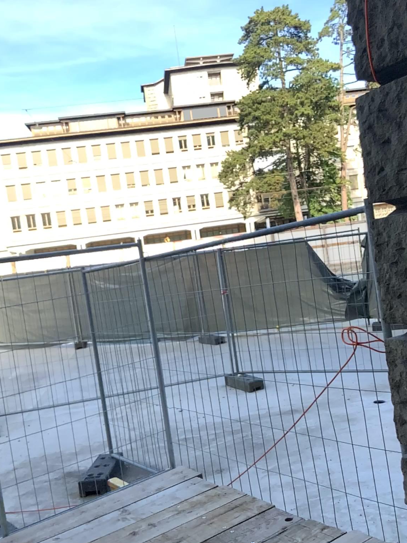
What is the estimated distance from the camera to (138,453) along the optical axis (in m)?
4.99

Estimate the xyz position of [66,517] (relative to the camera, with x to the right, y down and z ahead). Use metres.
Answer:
(-0.89, 1.59, 3.70)

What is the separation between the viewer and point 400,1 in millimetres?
2065

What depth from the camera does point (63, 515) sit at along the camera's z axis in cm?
377

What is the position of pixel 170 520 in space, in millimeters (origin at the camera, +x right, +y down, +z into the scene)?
(-198, 1501, 3434)

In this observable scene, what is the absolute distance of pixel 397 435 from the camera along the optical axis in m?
2.34

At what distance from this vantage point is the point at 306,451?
483cm

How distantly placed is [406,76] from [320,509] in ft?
9.82

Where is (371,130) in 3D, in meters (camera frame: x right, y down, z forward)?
(0.67, -0.56, 2.26)

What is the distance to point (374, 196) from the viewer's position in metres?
2.34

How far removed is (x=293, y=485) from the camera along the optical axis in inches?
171

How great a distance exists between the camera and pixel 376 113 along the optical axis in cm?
223

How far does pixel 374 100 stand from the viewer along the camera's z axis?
224cm
